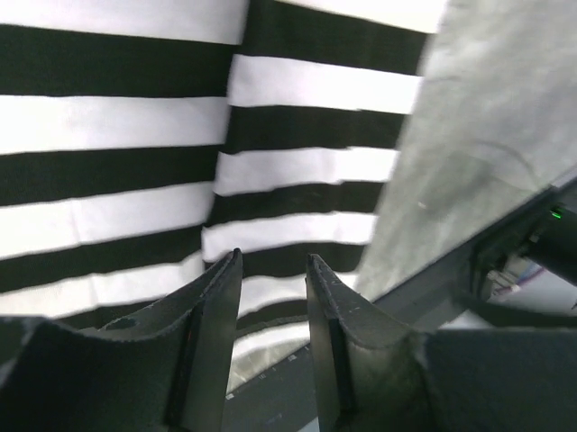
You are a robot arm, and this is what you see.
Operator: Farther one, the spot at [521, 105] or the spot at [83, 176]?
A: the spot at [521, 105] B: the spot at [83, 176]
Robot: A: the spot at [521, 105]
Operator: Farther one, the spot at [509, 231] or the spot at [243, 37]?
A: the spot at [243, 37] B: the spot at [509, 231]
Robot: B: the spot at [509, 231]
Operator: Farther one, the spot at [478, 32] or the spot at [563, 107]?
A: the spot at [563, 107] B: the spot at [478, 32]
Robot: A: the spot at [563, 107]
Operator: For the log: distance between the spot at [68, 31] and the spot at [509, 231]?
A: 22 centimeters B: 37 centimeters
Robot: B: 37 centimeters
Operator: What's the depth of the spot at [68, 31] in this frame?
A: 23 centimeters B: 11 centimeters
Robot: B: 11 centimeters
